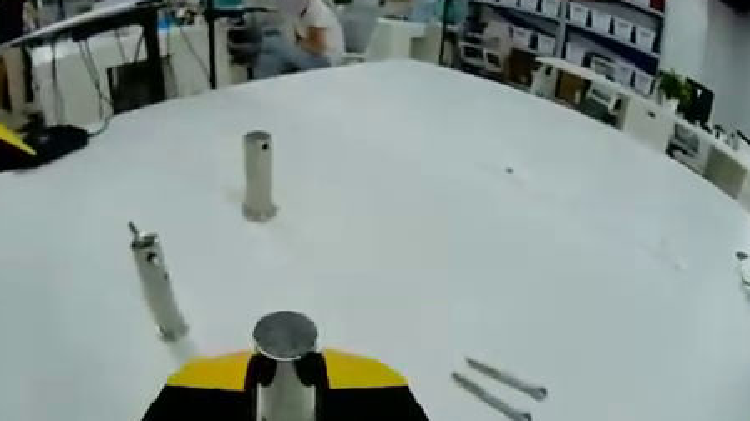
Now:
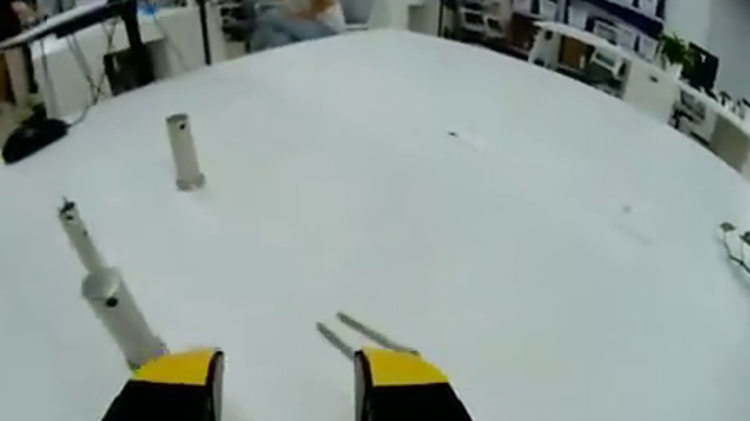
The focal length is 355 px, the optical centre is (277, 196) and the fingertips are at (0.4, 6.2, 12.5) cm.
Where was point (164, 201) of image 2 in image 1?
[233, 230]
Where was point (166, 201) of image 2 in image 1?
[235, 230]
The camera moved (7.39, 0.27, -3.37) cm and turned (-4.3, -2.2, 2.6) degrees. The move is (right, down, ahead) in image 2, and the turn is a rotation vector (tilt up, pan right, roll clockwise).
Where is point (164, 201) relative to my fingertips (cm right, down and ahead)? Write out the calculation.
Same point in image 1: (233, 230)
Lens distortion: small
With the camera's turn undone = (233, 230) rotated by (4.3, 2.2, -2.6) degrees = (248, 205)
Parallax in x = 248 - 164 = 84 px
Pixels from centre = 248 - 277 = -29 px
Depth = (focal length * move right - pixels from centre * move ahead) / parallax = (355 * 7.39 - (-29) * (-3.37)) / 84 = (2623.45 - 97.73) / 84 = 2525.72 / 84 = 30.1 cm
Right of the camera ≈ -9.9 cm
Down from the camera ≈ 0.4 cm
Offset = (right, down, depth) - fingertips = (-9.9, 0.4, 30.1) - (0.4, 6.2, 12.5) = (-10.3, -5.8, 17.6) cm
Between the fingers? no
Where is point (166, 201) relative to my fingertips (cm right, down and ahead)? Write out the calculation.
Same point in image 1: (235, 230)
Lens distortion: small
With the camera's turn undone = (235, 230) rotated by (4.3, 2.2, -2.6) degrees = (250, 205)
Parallax in x = 250 - 166 = 84 px
Pixels from centre = 250 - 277 = -27 px
Depth = (focal length * move right - pixels from centre * move ahead) / parallax = (355 * 7.39 - (-27) * (-3.37)) / 84 = (2623.45 - 90.99) / 84 = 2532.46 / 84 = 30.1 cm
Right of the camera ≈ -9.8 cm
Down from the camera ≈ 0.4 cm
Offset = (right, down, depth) - fingertips = (-9.8, 0.4, 30.1) - (0.4, 6.2, 12.5) = (-10.2, -5.8, 17.6) cm
Between the fingers? no
